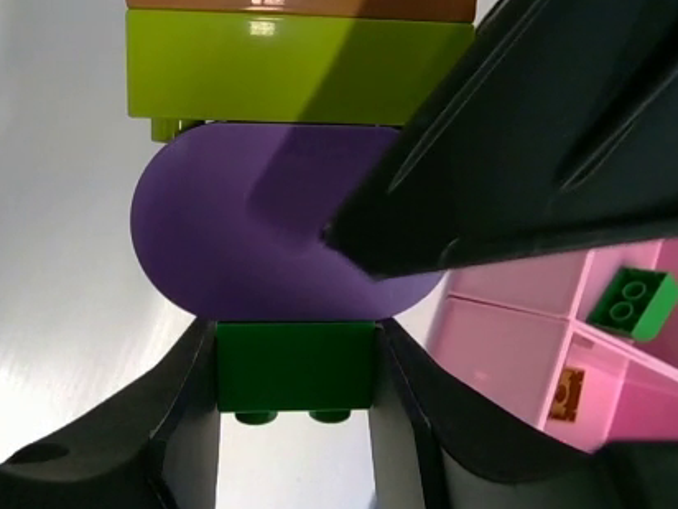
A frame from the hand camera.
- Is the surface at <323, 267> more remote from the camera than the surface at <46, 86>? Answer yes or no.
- No
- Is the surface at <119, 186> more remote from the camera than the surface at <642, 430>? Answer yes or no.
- No
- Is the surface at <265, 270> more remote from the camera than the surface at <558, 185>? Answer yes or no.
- Yes
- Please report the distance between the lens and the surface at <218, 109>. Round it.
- About 11 centimetres
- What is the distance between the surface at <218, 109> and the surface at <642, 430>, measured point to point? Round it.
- About 38 centimetres
